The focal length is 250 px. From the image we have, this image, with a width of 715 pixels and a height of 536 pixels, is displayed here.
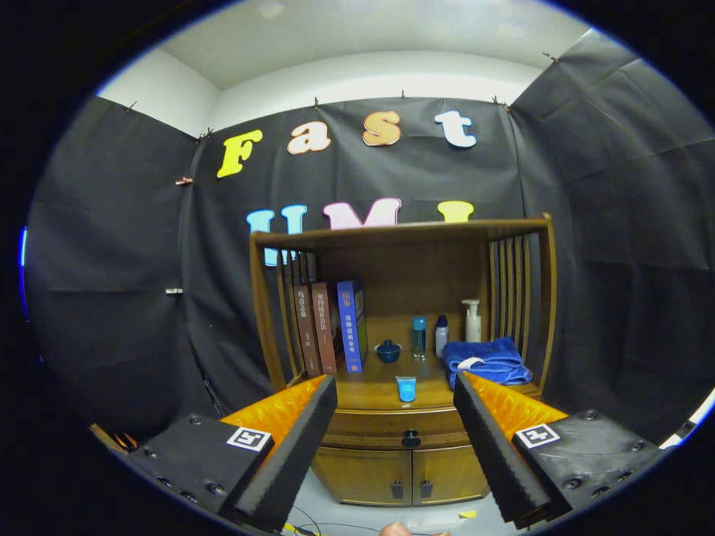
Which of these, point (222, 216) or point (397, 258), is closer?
point (397, 258)

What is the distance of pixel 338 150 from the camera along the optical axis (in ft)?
3.713

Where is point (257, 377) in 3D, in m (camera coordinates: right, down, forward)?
(-0.571, 0.668, 1.190)

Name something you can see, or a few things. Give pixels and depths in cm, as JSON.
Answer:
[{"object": "blue cup", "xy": [405, 389], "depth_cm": 46.3}, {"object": "towel", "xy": [488, 360], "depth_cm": 45.1}]

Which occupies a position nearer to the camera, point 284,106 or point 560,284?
point 560,284

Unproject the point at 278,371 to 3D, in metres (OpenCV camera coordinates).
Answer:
(-0.173, 0.244, 0.475)

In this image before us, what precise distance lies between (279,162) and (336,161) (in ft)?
1.042

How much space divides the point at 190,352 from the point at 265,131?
1525mm

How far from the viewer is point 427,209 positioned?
41.51 inches

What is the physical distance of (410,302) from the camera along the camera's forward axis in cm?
74.3

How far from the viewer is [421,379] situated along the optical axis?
0.532 m

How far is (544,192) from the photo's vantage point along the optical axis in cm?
87.9

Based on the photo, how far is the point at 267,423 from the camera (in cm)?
8.2

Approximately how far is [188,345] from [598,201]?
2106 millimetres

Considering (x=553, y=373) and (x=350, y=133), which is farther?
(x=350, y=133)

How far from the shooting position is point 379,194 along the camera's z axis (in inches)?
42.95

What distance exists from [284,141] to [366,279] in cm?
103.6

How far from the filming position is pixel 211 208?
123.8 centimetres
